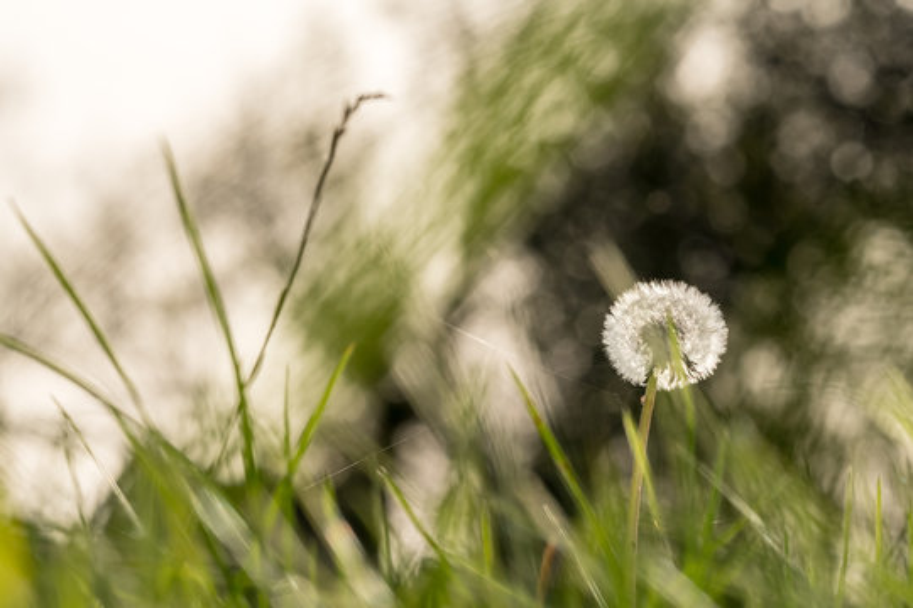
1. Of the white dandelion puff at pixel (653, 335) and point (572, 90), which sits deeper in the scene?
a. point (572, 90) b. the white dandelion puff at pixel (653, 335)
b. the white dandelion puff at pixel (653, 335)
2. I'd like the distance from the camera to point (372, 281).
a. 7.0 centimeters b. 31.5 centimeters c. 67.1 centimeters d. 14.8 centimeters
b. 31.5 centimeters
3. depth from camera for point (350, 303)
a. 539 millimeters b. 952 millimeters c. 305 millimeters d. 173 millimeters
c. 305 millimeters
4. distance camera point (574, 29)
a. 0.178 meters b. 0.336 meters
b. 0.336 meters
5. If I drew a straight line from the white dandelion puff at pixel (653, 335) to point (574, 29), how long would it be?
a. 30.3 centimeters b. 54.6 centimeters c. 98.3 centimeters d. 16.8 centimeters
d. 16.8 centimeters
